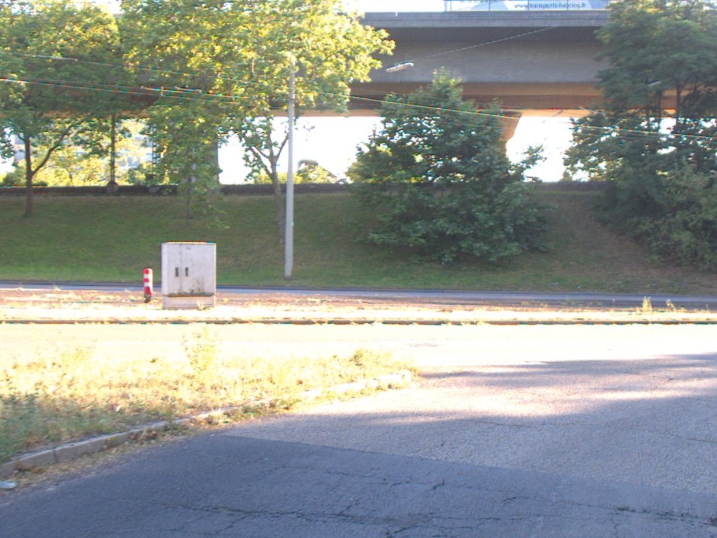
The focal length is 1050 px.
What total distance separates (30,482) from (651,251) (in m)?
51.2

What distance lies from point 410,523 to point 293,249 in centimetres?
4681

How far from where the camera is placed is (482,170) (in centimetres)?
5189

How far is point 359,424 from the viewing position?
33.5 feet

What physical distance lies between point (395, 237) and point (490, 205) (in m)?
5.00

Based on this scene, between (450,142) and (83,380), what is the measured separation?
1640 inches

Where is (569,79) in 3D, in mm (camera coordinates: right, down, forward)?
(13268, -11409, 67046)

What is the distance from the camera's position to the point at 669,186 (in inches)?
2514

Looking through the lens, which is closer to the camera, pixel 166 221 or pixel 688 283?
pixel 688 283

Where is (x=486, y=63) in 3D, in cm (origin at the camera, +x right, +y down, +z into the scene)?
(808, -1239, 6710)

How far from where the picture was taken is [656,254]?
55073mm

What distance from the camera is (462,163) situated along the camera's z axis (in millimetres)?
53115

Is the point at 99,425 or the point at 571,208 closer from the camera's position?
the point at 99,425

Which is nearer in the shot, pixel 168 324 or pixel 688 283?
pixel 168 324

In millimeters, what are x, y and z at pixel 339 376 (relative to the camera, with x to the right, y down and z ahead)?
(-234, 1259, 12937)

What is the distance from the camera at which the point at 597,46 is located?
66735 millimetres

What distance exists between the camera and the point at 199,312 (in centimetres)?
2220

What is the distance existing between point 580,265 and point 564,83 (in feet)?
56.8

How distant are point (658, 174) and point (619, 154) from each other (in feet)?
8.15

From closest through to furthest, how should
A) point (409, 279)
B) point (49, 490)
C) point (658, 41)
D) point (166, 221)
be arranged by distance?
1. point (49, 490)
2. point (409, 279)
3. point (658, 41)
4. point (166, 221)

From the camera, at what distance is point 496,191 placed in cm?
5346

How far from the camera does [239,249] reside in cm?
5358

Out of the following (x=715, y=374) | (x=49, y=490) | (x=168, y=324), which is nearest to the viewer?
(x=49, y=490)
